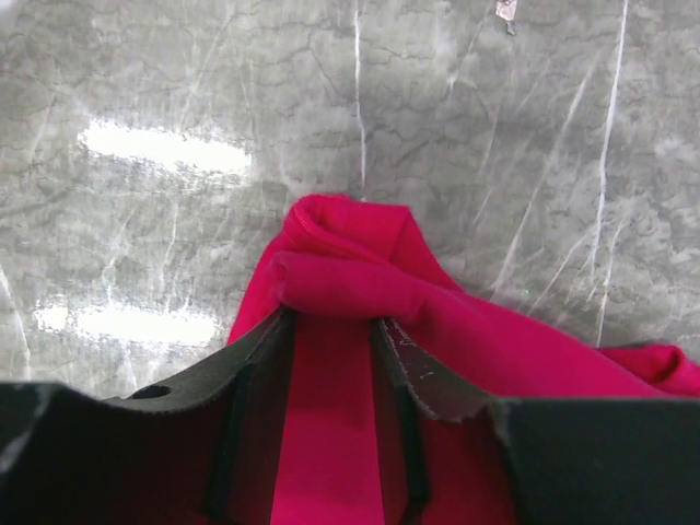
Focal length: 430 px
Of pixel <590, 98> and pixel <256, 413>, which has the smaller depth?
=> Pixel <256, 413>
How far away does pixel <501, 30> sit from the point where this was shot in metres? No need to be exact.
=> Approx. 0.15 m
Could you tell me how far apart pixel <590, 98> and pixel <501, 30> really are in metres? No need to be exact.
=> Approx. 0.04 m
